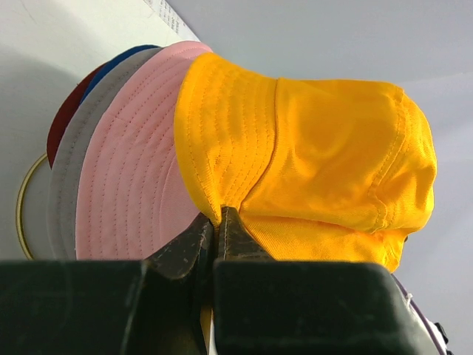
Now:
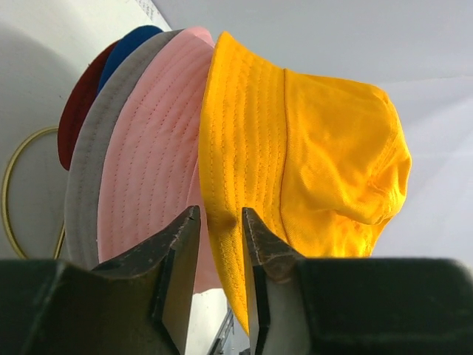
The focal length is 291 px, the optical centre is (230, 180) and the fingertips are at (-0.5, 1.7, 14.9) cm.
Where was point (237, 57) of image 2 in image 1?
[219, 71]
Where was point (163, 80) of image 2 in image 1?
[142, 93]
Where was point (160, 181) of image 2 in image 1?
[133, 192]
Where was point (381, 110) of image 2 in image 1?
[386, 111]
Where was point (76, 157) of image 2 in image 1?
[55, 170]
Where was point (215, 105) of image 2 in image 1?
[189, 111]
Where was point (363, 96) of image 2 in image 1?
[366, 97]
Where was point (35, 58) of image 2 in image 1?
[51, 79]
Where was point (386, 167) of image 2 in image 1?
[397, 176]
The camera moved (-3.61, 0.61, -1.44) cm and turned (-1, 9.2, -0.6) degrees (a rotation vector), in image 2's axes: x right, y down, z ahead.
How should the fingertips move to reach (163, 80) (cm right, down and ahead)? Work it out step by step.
Same point in image 1: (142, 93)
Lens distortion: small
Corrected for the turn = (142, 93) rotated by (1, -9.2, 0.6) degrees = (88, 80)
Disparity in x = 88 − 163 = -75 px
Pixels from centre = 88 − 230 = -142 px
Depth = (focal length × move right − pixels from centre × move ahead) ÷ disparity = (291 × (-3.61) − (-142) × (-1.44)) ÷ (-75) = (-1050.51 − 204.48) ÷ (-75) = -1254.99 ÷ (-75) = 16.7 cm
Right of the camera = (x − centre x) × depth ÷ focal length = (163 − 230) × 16.7 ÷ 291 = -3.8 cm
Down from the camera = (y − centre y) × depth ÷ focal length = (80 − 180) × 16.7 ÷ 291 = -5.7 cm
From the fingertips = (right, down, depth) − fingertips = (-3.8, -5.7, 16.7) − (-0.5, 1.7, 14.9) = (-3.3, -7.4, 1.8) cm
Would closing now pinch that exact spot? no
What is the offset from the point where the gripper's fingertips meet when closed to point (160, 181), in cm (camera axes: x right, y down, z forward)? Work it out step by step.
Same point in image 1: (133, 192)
Lens distortion: small
Corrected for the turn = (133, 192) rotated by (1, -9.2, 0.6) degrees = (78, 186)
Disparity in x = 78 − 160 = -82 px
Pixels from centre = 78 − 230 = -152 px
Depth = (focal length × move right − pixels from centre × move ahead) ÷ disparity = (291 × (-3.61) − (-152) × (-1.44)) ÷ (-82) = (-1050.51 − 218.88) ÷ (-82) = -1269.39 ÷ (-82) = 15.5 cm
Right of the camera = (x − centre x) × depth ÷ focal length = (160 − 230) × 15.5 ÷ 291 = -3.7 cm
Down from the camera = (y − centre y) × depth ÷ focal length = (181 − 180) × 15.5 ÷ 291 = 0.1 cm
From the fingertips = (right, down, depth) − fingertips = (-3.7, 0.1, 15.5) − (-0.5, 1.7, 14.9) = (-3.2, -1.6, 0.6) cm
Would closing now pinch that exact spot? no
